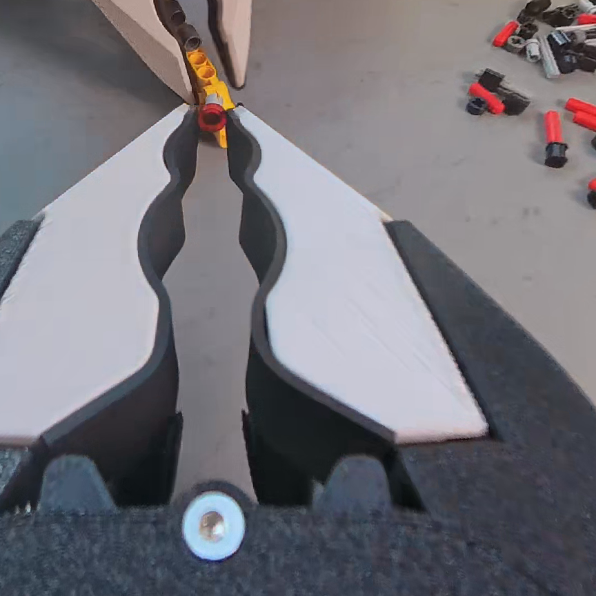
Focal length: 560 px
(1) How much distance lies between the spot at pixel 561,523 and the beam near 206,71, point to point?
Solution: about 179 mm
(2) What is the Euclidean distance between the spot at pixel 236,432 and the spot at pixel 317,571?
Solution: about 122 mm
(3) Estimate the distance between the camera and the beam near 206,71.
Solution: about 195 mm
